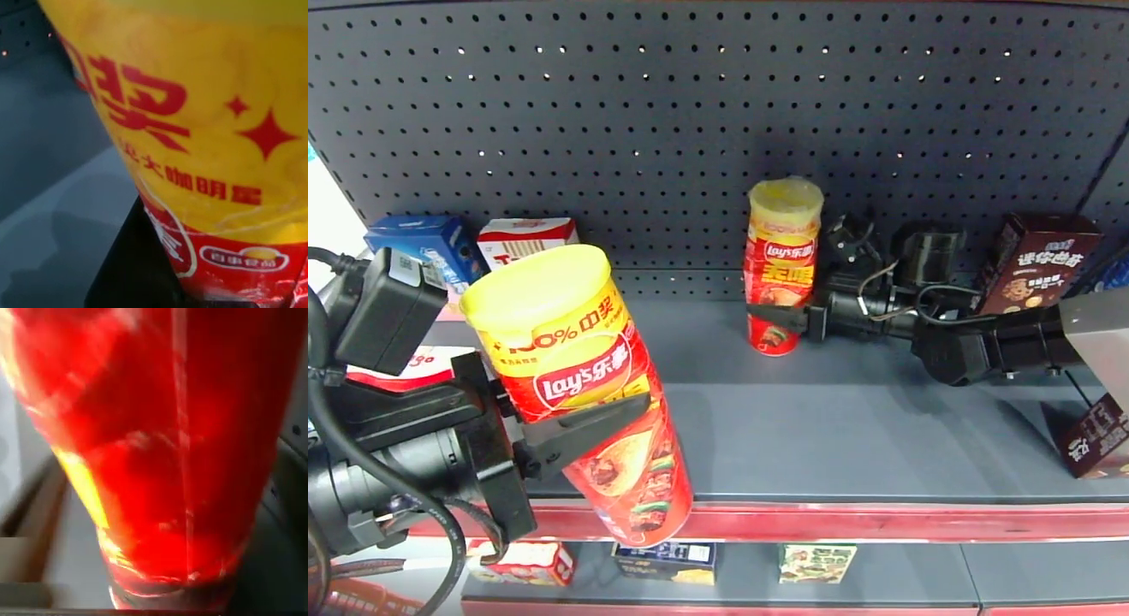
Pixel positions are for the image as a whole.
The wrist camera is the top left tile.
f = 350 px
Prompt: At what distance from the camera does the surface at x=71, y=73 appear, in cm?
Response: 38.9 centimeters

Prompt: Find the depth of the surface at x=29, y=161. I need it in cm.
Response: 31.4 centimeters

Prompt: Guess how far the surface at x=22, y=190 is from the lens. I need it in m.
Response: 0.296 meters

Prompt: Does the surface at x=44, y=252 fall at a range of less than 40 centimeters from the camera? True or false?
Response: true

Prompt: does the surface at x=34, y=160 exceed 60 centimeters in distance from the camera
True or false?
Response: false

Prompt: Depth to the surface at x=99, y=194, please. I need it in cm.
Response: 30.0 centimeters

